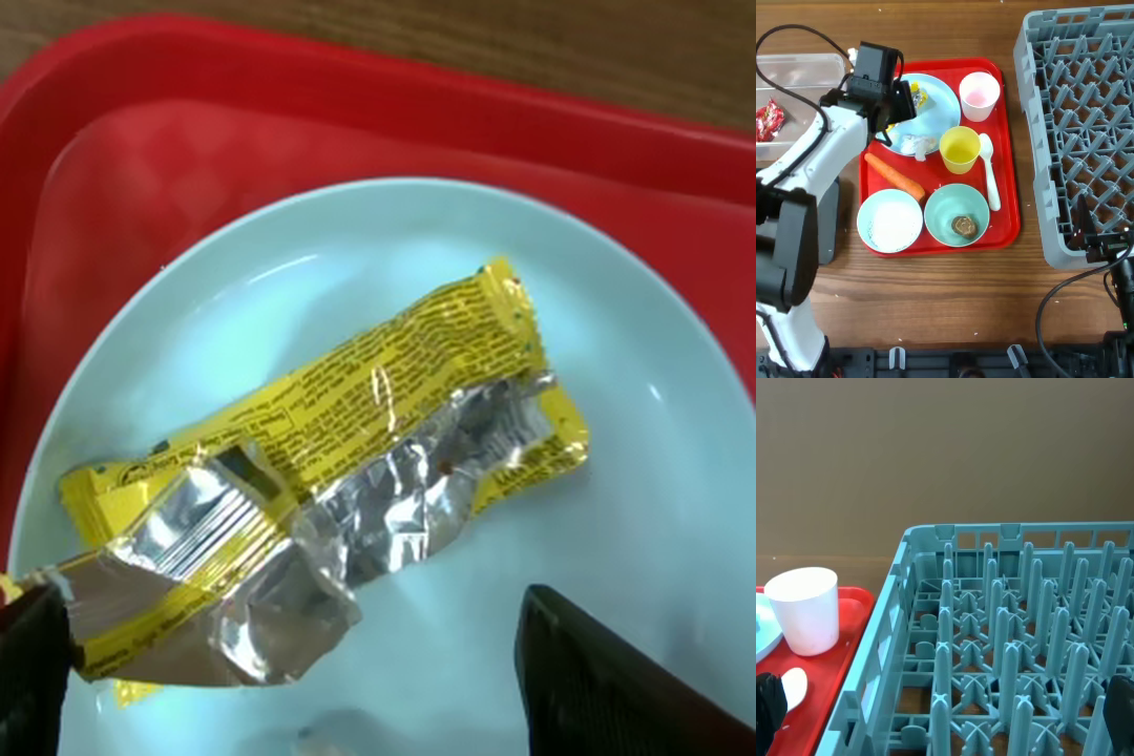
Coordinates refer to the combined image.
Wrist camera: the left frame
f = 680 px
fingertip-to-pale blue plate at x=634, y=420 distance:
0.13 metres.
